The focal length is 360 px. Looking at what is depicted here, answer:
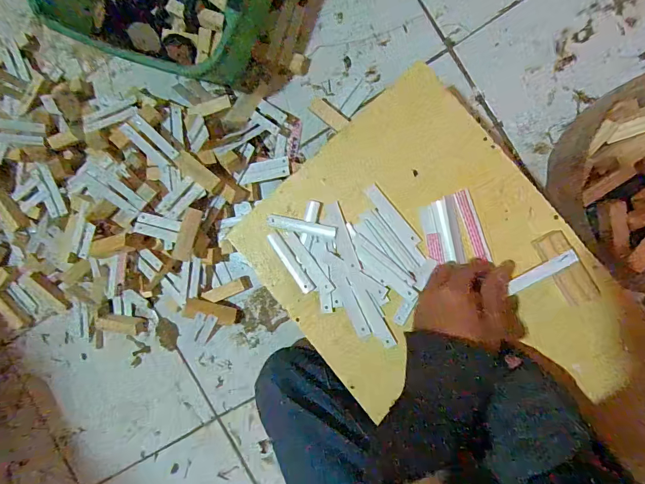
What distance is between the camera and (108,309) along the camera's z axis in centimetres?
59.9

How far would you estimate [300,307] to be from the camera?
427mm

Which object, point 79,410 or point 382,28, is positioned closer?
point 382,28

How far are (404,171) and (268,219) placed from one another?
0.166 meters

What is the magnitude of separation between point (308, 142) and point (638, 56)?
0.446 m

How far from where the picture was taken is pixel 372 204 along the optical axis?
409 mm

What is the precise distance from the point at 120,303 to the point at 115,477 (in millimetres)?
307

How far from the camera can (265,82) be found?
55.1cm

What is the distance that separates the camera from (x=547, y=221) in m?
0.376

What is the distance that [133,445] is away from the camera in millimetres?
622

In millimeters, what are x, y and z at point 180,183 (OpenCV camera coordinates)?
(-212, -88, 540)

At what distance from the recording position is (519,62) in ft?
1.624

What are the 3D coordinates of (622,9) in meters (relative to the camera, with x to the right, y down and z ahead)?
(0.393, -0.304, 0.473)

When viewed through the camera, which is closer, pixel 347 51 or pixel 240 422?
pixel 347 51

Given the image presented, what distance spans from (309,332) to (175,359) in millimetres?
316

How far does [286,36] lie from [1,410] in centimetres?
76.1

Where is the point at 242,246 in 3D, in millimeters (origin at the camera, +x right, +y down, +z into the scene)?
(-96, 6, 434)

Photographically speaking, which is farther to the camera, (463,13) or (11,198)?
(11,198)

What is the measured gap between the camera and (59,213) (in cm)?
58.3

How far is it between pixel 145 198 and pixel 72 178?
16.9 cm

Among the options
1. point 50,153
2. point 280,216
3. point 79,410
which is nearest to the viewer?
point 280,216

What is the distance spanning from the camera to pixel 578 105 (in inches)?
19.10

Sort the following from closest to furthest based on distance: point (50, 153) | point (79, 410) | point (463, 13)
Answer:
point (463, 13) < point (50, 153) < point (79, 410)
